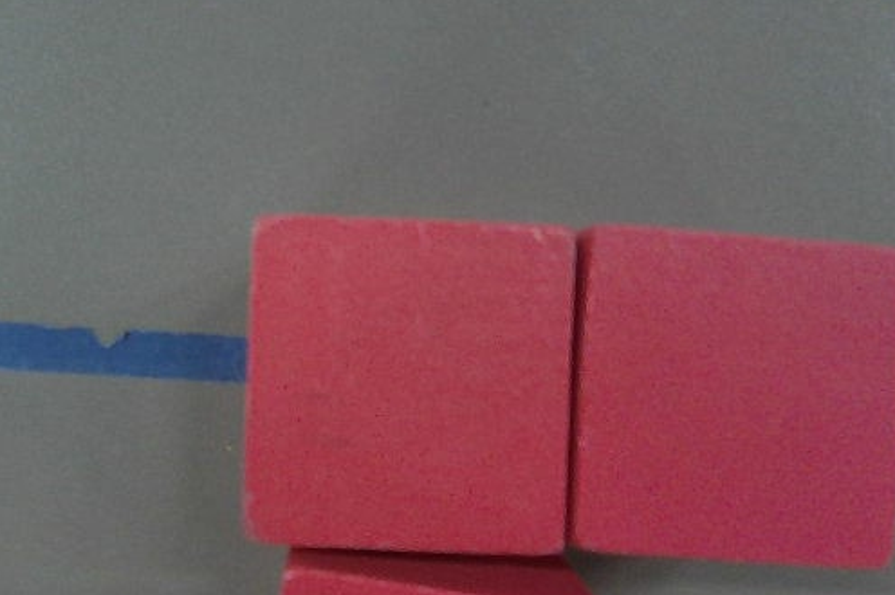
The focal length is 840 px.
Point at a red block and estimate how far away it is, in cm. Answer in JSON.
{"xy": [740, 415], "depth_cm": 12.9}
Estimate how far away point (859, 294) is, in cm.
12.9
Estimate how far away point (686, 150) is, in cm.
17.9
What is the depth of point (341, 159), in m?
0.177
